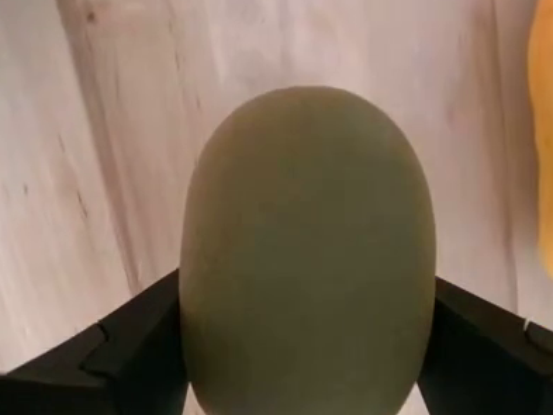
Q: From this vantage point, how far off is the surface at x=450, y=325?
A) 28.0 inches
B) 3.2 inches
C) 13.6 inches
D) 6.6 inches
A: B) 3.2 inches
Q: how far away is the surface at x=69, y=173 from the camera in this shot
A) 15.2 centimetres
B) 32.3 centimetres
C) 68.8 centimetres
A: A) 15.2 centimetres
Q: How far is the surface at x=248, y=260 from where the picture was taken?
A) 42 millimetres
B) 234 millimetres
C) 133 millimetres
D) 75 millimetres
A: D) 75 millimetres
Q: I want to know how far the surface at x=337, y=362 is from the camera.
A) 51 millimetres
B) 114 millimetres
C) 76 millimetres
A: C) 76 millimetres
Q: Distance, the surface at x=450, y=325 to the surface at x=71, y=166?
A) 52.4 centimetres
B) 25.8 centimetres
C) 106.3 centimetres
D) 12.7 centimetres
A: D) 12.7 centimetres
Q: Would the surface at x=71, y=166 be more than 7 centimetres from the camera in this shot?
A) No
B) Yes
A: B) Yes
